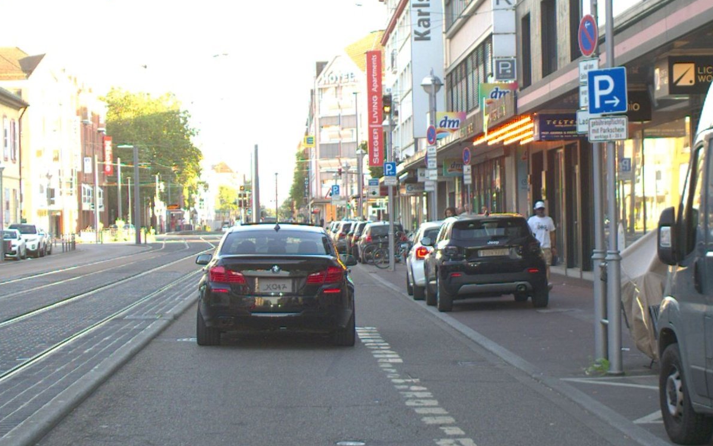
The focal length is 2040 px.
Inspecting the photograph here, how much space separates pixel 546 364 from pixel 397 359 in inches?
79.7

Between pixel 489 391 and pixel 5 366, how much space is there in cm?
513

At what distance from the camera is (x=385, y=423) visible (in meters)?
15.1

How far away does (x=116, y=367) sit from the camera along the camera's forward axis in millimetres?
19649

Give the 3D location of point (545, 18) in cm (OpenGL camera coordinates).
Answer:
(494, 530, -5354)

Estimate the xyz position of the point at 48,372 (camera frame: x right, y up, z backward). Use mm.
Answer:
(-2892, -1394, -19099)

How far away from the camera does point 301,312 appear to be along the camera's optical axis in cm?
2309

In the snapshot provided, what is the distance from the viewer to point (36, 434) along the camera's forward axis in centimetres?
1353

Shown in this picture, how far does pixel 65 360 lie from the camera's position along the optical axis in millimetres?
20947

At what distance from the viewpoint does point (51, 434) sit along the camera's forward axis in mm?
13629

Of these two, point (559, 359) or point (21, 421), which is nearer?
point (21, 421)

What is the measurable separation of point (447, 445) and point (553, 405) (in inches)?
120

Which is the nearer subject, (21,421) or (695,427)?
(695,427)

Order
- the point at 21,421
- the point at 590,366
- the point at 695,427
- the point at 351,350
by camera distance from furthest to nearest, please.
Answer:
the point at 351,350, the point at 590,366, the point at 21,421, the point at 695,427

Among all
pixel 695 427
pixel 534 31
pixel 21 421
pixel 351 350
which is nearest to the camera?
pixel 695 427

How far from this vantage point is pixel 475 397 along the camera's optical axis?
17.2m

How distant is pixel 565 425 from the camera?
1486 cm

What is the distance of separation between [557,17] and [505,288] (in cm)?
1786

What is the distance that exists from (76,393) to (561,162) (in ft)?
126

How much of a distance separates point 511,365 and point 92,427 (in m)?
7.40

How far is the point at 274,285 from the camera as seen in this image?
75.7ft

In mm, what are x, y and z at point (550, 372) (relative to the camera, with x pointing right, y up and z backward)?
(1876, -1434, -19856)

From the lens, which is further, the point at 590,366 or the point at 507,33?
the point at 507,33
